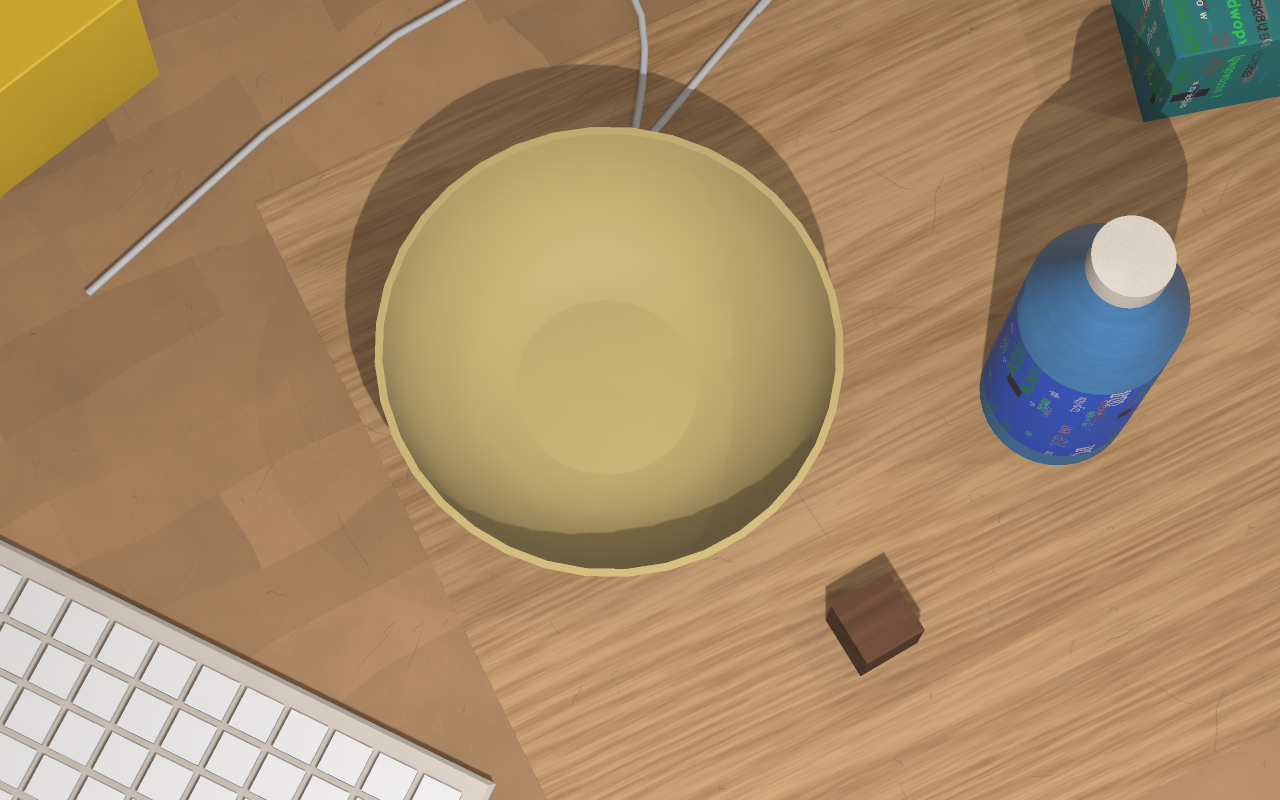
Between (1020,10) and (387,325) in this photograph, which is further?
(1020,10)

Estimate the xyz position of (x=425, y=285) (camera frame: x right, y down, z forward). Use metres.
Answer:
(-0.084, -0.045, 1.245)

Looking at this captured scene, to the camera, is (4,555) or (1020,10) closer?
(4,555)

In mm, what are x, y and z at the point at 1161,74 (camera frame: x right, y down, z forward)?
(208, -130, 1268)

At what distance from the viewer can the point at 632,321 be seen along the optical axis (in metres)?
1.277

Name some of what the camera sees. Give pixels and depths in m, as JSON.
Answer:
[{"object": "cube", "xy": [874, 624], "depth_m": 1.224}, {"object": "bottle", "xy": [1085, 340], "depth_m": 1.140}]

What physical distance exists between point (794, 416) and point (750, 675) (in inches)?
4.04

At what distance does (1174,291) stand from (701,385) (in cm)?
21.3

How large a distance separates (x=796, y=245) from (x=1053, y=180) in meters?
0.131

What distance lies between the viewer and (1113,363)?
1145 mm

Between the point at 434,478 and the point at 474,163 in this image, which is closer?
the point at 434,478

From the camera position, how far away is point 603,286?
1.279 meters

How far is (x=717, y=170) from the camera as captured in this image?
48.90 inches

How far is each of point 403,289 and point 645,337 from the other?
0.105 meters

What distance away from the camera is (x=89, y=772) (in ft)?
3.977

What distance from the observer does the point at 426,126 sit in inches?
51.20

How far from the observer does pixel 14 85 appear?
1.210m

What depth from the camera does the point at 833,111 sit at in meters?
1.308
